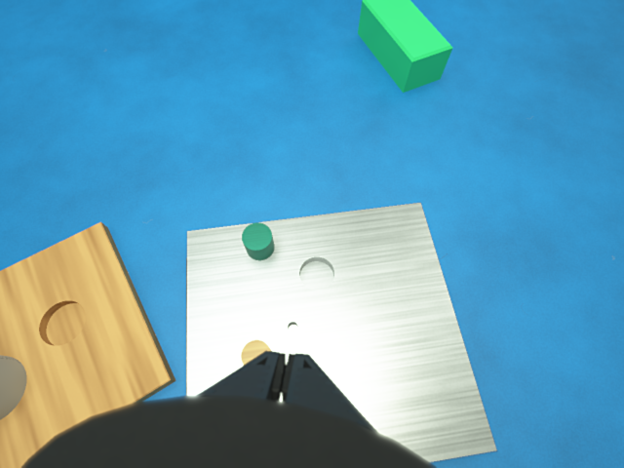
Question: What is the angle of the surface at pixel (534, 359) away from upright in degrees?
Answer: 90 degrees

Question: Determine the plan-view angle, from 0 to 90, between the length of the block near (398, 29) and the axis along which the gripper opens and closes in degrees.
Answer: 61 degrees

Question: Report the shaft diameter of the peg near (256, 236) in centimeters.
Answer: 1.4 centimeters

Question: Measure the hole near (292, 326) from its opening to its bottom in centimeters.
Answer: 0.9 centimeters

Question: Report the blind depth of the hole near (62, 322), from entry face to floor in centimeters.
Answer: 0.5 centimeters

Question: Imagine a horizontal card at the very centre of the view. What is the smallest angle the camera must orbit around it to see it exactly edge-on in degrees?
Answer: 65 degrees

